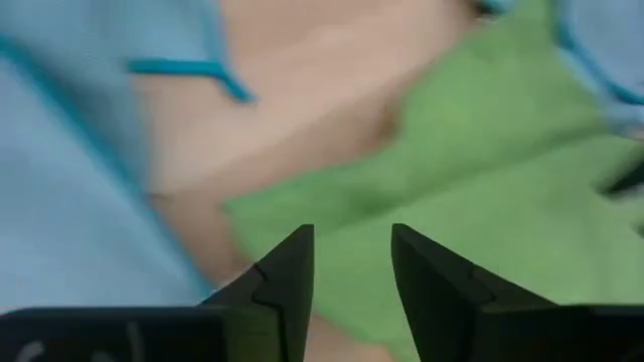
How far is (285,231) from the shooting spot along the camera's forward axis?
7.06 inches

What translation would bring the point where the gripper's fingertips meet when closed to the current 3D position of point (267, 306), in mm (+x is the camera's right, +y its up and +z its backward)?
(-20, -3, 52)

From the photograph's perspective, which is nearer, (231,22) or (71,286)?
(71,286)

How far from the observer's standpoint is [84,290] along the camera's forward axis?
0.123 m

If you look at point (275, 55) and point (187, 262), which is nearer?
point (187, 262)

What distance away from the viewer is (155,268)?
0.138 metres

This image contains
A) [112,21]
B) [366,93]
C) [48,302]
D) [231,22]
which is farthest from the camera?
[366,93]

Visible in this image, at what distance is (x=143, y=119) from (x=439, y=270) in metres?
0.153

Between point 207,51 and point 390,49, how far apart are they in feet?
0.390

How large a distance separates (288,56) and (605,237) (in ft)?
0.981

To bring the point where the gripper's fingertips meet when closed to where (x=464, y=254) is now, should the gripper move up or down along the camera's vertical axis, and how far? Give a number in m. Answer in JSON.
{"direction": "down", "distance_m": 0.030}

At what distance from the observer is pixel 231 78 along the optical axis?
17.6 centimetres

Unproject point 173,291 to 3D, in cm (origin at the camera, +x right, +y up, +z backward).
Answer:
(-6.5, -4.6, -14.0)

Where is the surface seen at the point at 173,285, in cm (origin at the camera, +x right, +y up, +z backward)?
(-6.6, -4.4, -14.1)

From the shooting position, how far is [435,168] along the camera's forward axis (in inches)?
8.70

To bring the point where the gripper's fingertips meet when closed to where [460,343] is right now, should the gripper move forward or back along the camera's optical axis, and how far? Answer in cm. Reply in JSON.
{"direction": "back", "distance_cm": 4.6}

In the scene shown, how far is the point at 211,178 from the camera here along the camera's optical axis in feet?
0.554

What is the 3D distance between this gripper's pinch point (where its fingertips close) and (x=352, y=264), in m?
0.087

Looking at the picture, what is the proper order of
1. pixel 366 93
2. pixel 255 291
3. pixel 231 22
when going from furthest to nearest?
pixel 366 93 > pixel 231 22 > pixel 255 291

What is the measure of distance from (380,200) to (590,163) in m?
0.197

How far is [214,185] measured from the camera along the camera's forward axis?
0.169 m

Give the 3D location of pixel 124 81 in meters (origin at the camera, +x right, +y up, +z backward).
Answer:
(-0.096, 0.049, -0.155)

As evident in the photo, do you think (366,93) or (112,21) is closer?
(112,21)

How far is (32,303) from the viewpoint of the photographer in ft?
0.377

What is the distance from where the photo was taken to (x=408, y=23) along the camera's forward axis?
0.744ft

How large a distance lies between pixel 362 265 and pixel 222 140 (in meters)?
0.107

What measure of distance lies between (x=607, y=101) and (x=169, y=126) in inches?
13.87
